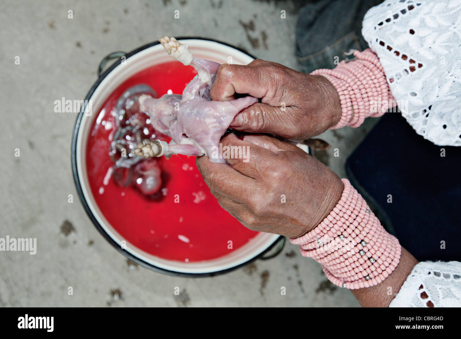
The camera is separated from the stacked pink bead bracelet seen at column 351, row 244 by 321mm.
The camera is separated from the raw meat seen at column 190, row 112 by 342mm.
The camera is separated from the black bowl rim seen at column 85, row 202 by 392mm.
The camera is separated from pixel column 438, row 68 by 317mm.
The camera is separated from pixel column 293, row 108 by 335mm.
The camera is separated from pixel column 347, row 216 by 320mm.
